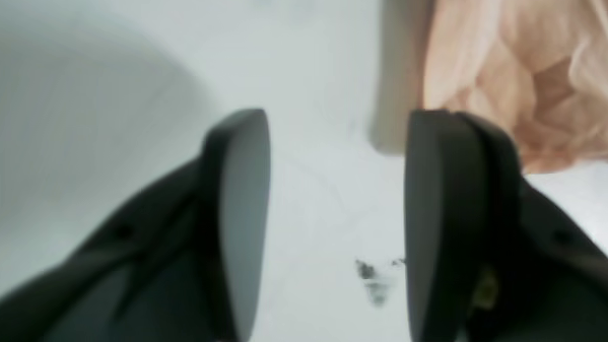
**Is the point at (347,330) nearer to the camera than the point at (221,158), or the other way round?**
Should be the point at (221,158).

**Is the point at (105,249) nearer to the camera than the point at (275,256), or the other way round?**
Should be the point at (105,249).

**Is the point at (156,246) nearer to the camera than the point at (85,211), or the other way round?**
Should be the point at (156,246).

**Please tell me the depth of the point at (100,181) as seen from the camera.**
It's about 13.4 centimetres away.

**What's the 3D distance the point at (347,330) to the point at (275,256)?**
About 2.9 centimetres, straight-line.

